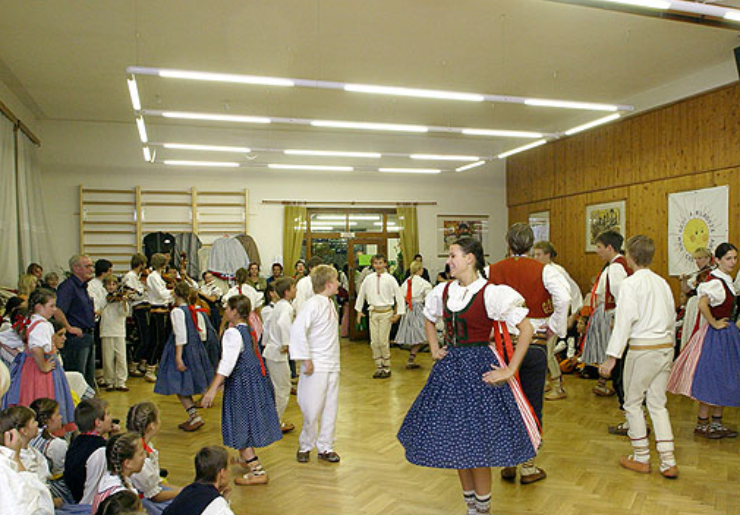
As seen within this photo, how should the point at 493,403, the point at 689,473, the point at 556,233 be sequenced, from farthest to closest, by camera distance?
1. the point at 556,233
2. the point at 689,473
3. the point at 493,403

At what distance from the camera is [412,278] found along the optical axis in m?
9.23

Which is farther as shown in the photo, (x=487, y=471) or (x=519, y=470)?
(x=519, y=470)

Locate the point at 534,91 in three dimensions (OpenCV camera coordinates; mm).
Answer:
(2588, -2619, 9126)

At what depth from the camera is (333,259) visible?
12.6m

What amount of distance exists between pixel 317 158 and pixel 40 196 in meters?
4.80

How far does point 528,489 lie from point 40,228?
350 inches

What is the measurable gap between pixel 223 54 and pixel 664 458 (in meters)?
6.58

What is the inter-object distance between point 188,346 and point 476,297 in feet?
12.1

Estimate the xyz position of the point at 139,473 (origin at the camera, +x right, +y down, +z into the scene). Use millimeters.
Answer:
(-1254, 1188, 3493)

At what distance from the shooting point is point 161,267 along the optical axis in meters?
8.23

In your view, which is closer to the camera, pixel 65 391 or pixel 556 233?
pixel 65 391

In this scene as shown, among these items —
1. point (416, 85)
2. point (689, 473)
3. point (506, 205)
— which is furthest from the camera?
point (506, 205)

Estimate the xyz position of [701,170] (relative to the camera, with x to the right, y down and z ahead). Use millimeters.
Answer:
(4536, -1192, 7759)

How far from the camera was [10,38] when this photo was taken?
281 inches

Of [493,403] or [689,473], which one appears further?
[689,473]

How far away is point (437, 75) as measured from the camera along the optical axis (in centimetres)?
839

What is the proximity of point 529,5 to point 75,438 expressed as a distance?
17.3ft

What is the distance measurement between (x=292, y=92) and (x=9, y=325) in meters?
5.55

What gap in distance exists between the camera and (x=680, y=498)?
3.63m

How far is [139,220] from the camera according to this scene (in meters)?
11.4

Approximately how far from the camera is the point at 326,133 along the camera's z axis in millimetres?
12218

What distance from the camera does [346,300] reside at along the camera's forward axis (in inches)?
472
